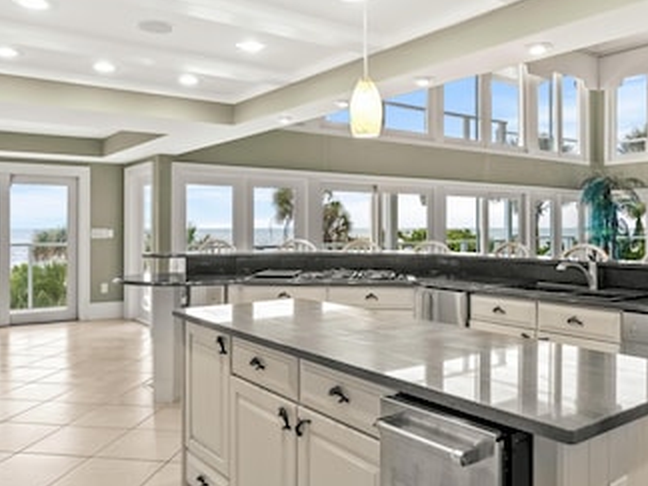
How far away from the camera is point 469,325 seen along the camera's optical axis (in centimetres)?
436

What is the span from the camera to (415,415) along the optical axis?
62.0 inches

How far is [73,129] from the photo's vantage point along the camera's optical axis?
8437mm

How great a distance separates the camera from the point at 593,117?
12614 millimetres

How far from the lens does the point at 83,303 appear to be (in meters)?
9.30

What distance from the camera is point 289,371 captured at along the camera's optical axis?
214 cm

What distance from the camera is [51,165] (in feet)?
29.8

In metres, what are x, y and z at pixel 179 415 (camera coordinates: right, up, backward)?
(-1.00, -1.19, -4.51)

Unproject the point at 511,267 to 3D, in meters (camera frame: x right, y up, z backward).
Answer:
(1.42, -0.18, -4.84)

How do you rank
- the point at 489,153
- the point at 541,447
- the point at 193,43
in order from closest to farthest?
the point at 541,447
the point at 193,43
the point at 489,153

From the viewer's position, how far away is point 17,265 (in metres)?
8.83

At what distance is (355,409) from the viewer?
1.83 metres

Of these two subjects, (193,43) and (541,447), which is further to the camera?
(193,43)

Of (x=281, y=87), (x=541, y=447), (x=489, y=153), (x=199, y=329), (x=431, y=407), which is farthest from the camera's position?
(x=489, y=153)

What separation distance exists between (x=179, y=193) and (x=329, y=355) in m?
6.69

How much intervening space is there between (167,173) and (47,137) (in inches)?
68.1

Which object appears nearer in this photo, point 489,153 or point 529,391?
point 529,391

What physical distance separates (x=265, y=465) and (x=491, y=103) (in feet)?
32.2

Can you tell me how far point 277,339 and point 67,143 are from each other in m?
7.45

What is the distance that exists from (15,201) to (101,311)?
189 cm

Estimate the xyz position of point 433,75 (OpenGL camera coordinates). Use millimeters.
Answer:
(773, 1186, -4553)

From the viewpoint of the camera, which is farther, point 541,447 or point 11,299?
point 11,299

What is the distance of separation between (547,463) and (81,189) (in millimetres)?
8957
